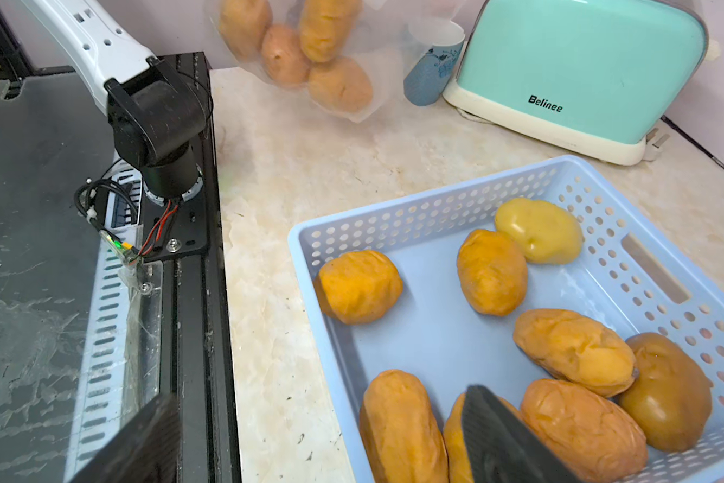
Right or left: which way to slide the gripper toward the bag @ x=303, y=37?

Left.

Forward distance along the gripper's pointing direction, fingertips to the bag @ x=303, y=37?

0.403m.

